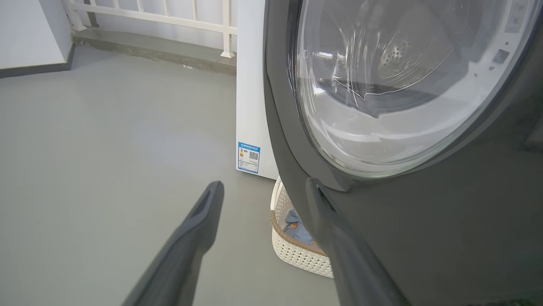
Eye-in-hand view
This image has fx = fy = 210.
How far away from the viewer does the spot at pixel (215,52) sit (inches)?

The camera is 49.4in from the spot at pixel (215,52).

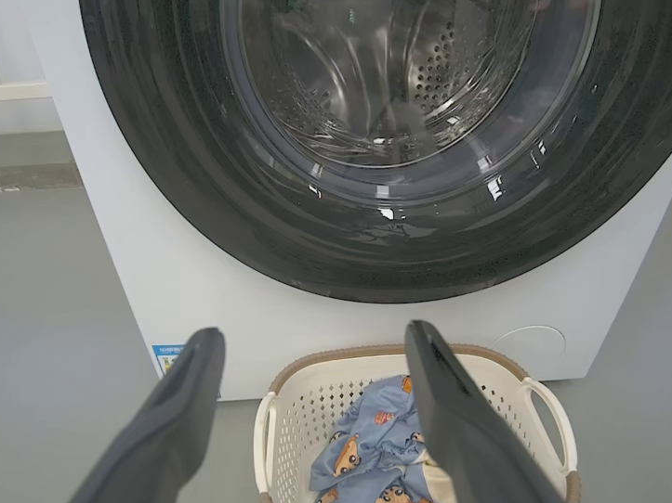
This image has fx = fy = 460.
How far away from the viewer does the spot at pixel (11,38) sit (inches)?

The camera is 38.7in from the spot at pixel (11,38).

